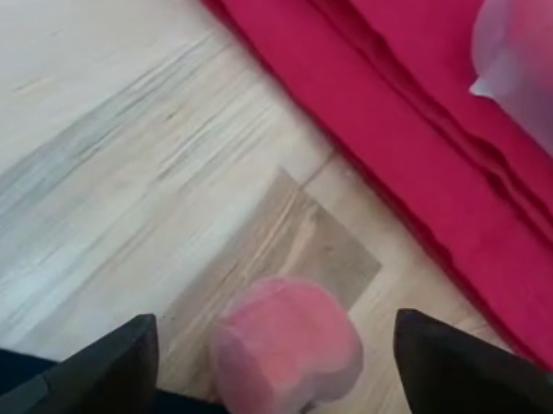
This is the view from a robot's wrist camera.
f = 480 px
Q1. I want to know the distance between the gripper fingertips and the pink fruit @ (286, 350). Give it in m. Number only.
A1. 0.007

